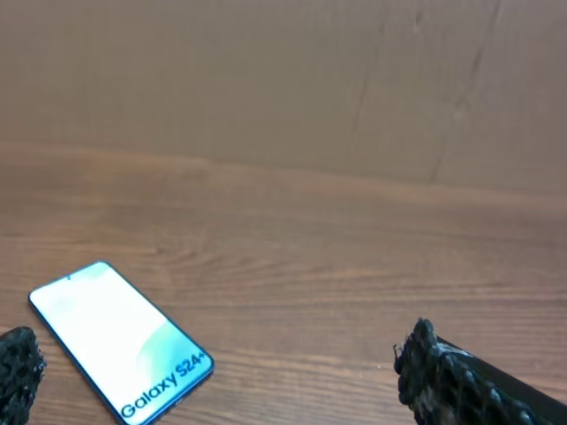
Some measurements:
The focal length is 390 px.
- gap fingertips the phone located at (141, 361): 0.201 meters
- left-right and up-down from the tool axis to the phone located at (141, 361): left 0.061 meters / down 0.143 meters
